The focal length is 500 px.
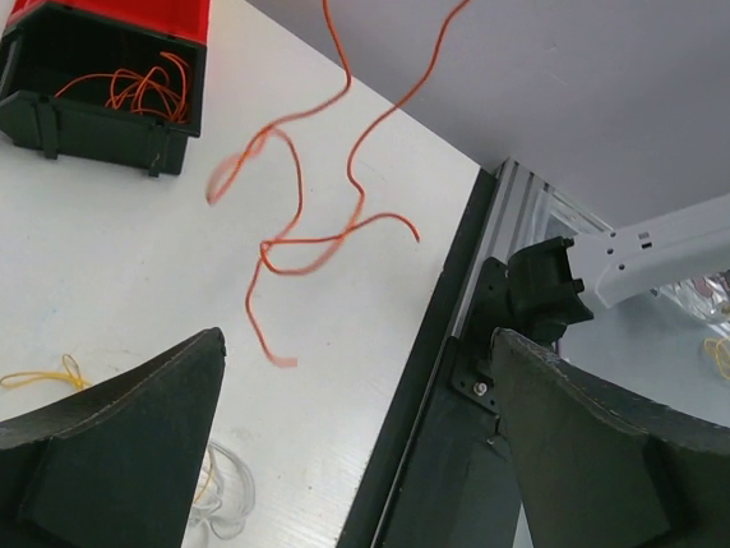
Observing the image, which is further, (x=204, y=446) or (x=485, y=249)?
(x=485, y=249)

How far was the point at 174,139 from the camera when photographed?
45.4 centimetres

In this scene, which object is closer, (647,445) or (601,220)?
(647,445)

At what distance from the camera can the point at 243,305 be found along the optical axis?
1.565ft

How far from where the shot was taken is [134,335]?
16.61 inches

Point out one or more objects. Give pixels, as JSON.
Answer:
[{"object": "loose yellow strand", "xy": [40, 377]}]

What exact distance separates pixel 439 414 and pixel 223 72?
46.5 centimetres

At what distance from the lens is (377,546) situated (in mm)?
432

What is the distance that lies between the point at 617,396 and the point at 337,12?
0.72 m

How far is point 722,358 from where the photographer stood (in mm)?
773

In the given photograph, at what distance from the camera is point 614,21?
59.0 centimetres

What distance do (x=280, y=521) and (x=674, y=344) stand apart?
2.080ft

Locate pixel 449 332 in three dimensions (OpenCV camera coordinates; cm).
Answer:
(9.6, 6.7, 57.0)

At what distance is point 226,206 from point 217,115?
0.397 feet

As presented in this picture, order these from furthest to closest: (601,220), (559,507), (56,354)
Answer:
(601,220) > (56,354) > (559,507)

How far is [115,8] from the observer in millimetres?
562

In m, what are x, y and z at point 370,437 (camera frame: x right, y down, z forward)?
(0.005, 0.155, 0.473)

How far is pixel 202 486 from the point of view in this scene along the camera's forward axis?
39.3 centimetres
